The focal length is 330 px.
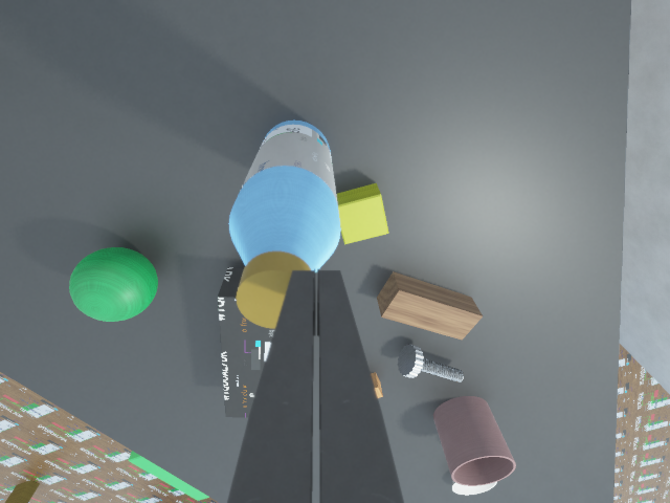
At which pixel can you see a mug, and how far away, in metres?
(471, 441), 0.435 metres

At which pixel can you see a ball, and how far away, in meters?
[113,284], 0.274 meters

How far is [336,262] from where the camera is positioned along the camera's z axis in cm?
34.3

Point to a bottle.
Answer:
[284,217]

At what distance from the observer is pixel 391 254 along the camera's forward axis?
341mm

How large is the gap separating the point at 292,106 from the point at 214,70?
6.1cm

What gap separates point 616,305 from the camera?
399 millimetres

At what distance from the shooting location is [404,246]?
337 mm

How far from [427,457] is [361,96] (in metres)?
0.594

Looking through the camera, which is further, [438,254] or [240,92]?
[438,254]

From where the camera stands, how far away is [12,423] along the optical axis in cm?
186.8

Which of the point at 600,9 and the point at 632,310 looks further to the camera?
the point at 632,310

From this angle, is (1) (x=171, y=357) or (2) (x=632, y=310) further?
(2) (x=632, y=310)

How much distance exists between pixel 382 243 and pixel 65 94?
28.3cm

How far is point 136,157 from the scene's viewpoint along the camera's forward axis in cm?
27.5

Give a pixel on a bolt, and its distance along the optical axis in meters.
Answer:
(416, 363), 0.388 meters

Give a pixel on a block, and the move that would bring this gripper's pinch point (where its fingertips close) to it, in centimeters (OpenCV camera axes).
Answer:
[361,214], offset (3.0, -4.4, 16.0)

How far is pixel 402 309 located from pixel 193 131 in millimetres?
251

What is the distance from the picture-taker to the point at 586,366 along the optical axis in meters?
0.462

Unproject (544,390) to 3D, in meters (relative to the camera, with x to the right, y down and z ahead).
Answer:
(0.307, 0.203, 0.489)

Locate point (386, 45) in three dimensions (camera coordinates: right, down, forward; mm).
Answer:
(37, -148, 241)

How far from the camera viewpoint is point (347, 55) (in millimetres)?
242
